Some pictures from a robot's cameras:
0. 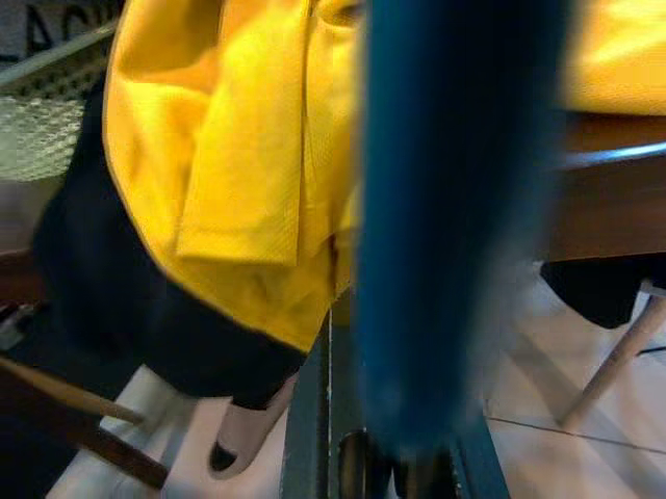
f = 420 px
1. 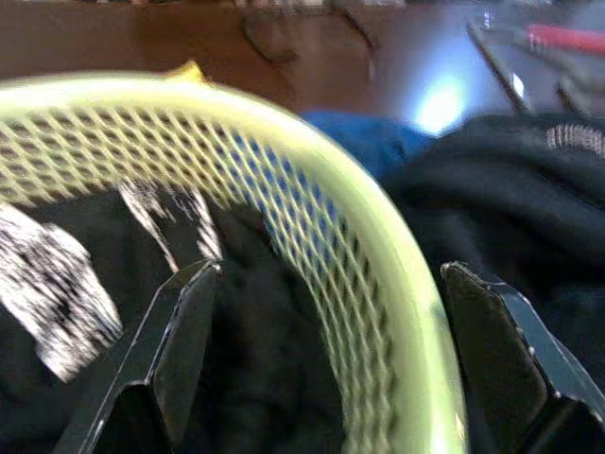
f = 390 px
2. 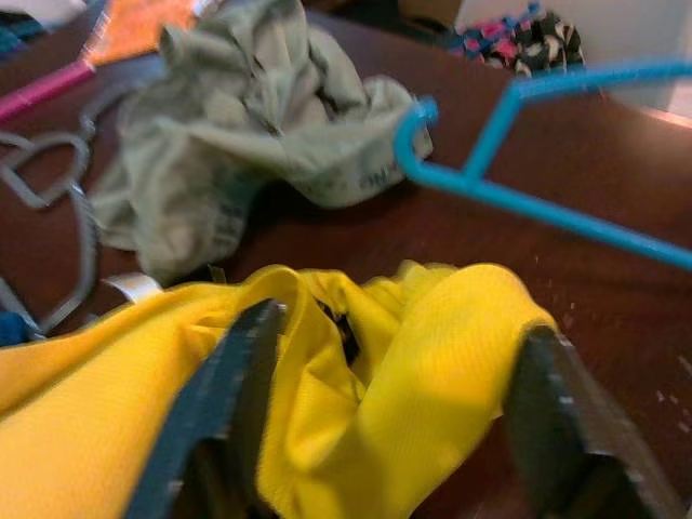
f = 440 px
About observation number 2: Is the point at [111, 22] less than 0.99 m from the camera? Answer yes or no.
Yes
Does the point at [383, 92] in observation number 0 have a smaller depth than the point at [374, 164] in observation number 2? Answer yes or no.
Yes
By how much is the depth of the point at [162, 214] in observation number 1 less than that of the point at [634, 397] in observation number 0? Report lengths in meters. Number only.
0.451
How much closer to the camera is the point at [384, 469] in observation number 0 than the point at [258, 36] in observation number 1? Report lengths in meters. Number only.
0.366
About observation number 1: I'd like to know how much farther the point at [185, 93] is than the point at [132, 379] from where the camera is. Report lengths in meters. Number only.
0.139
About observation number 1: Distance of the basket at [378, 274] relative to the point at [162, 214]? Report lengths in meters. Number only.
0.139
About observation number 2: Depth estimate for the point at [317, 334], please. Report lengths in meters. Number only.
0.155
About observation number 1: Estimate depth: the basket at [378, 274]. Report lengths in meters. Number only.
0.139
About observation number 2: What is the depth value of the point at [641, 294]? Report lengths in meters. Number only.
0.193
